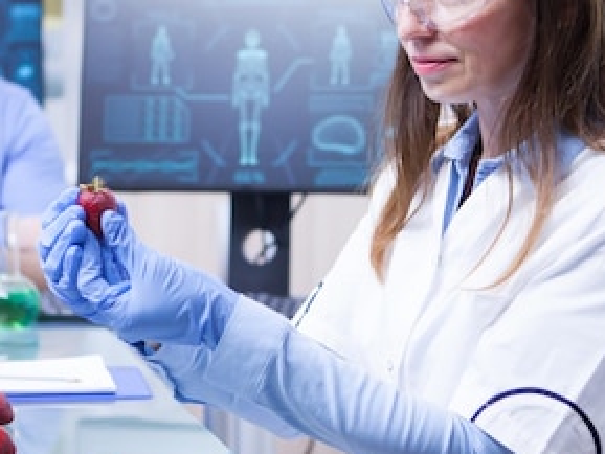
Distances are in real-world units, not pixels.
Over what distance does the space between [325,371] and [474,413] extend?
139 mm

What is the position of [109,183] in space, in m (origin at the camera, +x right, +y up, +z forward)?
(-0.32, 0.07, 2.79)

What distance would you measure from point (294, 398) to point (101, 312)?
0.72ft

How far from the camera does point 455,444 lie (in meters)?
1.49

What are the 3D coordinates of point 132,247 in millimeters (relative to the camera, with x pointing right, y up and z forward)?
(-162, -20, 1609)

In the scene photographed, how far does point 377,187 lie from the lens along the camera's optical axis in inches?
78.6

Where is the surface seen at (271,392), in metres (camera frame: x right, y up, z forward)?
(-0.03, -0.15, 1.52)

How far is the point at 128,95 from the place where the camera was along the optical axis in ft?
9.20

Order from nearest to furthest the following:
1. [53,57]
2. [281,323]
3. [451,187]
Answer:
[281,323] → [451,187] → [53,57]

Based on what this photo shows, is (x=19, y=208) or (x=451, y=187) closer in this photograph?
(x=451, y=187)

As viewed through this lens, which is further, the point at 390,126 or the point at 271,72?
the point at 271,72

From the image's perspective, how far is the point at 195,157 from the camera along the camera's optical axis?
2.79 m

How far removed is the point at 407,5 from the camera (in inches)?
66.2

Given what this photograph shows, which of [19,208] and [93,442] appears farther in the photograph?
[19,208]

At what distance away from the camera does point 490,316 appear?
1.64 meters

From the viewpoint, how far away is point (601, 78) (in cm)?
170

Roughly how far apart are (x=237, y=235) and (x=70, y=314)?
0.32m

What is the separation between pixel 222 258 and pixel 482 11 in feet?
4.62

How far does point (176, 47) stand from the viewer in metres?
2.80

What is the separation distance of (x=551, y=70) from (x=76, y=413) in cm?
64

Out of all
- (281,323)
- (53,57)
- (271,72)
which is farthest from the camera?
(53,57)

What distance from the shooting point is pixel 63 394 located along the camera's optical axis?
6.37ft

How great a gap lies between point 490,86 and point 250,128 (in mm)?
1128
